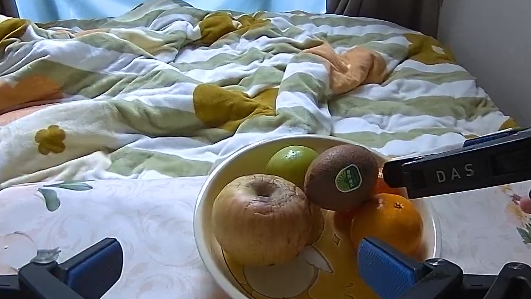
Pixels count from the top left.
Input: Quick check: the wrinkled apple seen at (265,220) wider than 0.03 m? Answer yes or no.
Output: yes
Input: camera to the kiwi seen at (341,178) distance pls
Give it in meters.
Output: ~0.245 m
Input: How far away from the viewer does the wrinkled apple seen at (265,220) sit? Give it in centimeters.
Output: ~23.3 cm
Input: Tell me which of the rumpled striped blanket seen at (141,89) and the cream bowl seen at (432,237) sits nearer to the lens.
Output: the cream bowl
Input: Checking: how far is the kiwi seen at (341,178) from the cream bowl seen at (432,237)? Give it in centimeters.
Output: ~9.5 cm
